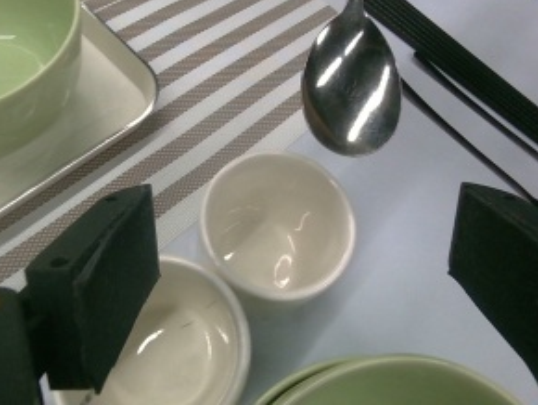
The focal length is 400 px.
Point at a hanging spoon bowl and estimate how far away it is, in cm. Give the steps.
Position in the image: (353, 80)
Opposite edges: (304, 73), (390, 48)
Size in the image = sqrt((390 - 304)^2 + (73 - 48)^2) = 90 px
Physical size: about 3.0 cm
Distance from the camera = focal length * physical size / size in the image = 400 * 3.0 / 90 = 13.3 cm
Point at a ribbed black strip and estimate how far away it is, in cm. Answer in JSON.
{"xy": [485, 80], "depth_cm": 31.5}
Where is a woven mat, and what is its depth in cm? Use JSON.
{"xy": [214, 51], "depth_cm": 28.1}
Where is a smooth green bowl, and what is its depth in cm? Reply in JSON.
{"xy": [392, 381], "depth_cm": 12.5}
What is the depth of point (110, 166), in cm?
22.7
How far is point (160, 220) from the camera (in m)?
0.219
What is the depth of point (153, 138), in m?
0.240
